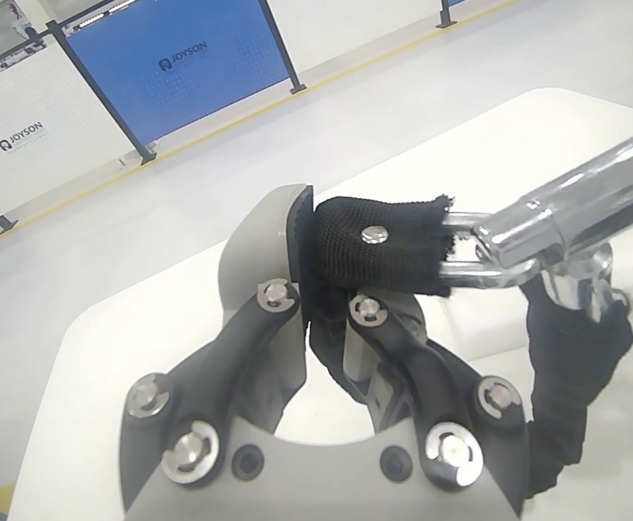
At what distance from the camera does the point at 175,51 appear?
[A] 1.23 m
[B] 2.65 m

[B] 2.65 m

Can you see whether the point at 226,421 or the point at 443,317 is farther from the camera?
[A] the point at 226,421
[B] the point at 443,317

[B] the point at 443,317

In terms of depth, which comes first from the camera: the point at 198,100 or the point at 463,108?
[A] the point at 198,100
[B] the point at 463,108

[B] the point at 463,108

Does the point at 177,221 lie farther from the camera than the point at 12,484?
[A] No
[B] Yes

[B] Yes

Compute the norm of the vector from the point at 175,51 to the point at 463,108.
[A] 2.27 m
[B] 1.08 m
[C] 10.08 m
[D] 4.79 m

[A] 2.27 m

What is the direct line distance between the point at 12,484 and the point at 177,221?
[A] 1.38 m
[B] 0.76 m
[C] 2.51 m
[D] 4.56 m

[A] 1.38 m

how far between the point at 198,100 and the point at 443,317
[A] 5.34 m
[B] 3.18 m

[B] 3.18 m

